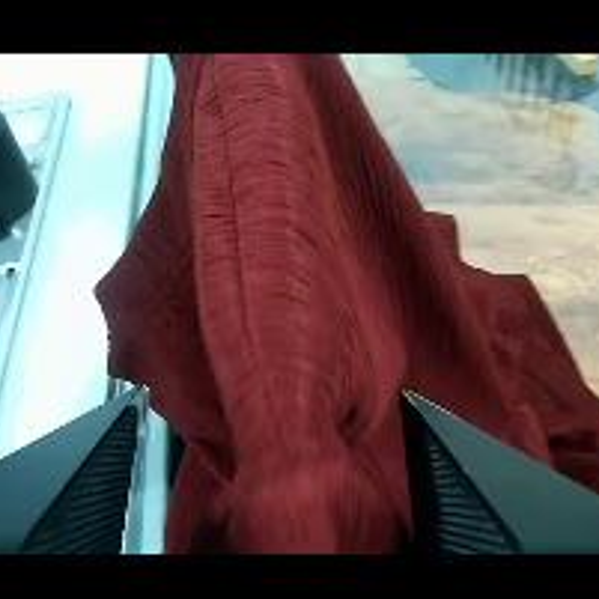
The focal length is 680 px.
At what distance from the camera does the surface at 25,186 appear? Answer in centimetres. 60.4 cm
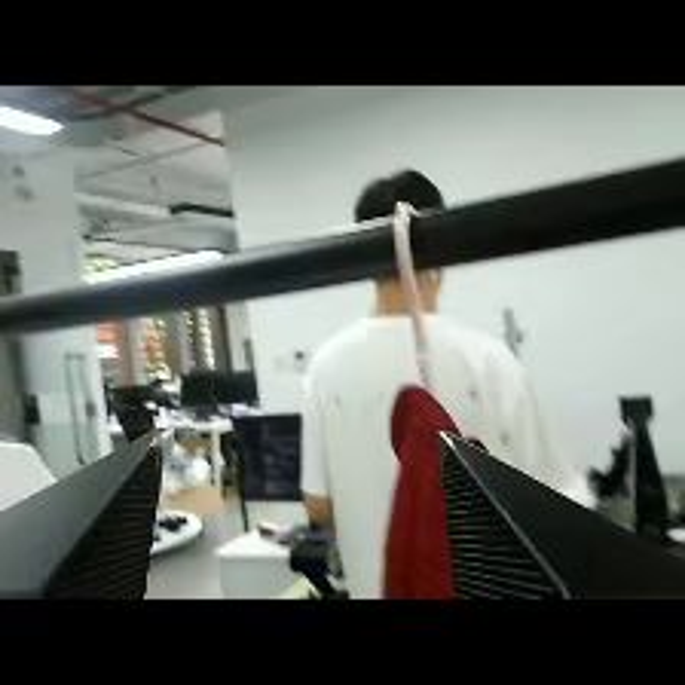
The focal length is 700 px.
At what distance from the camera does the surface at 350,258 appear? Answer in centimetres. 37.8 cm
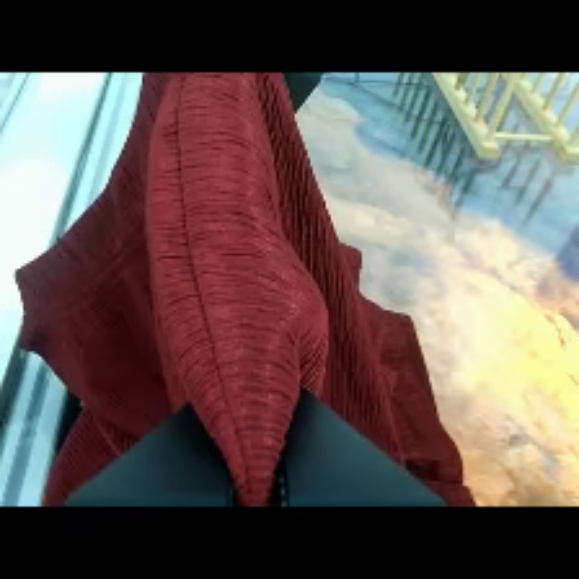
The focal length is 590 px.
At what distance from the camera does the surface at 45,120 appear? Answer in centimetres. 64.1 cm
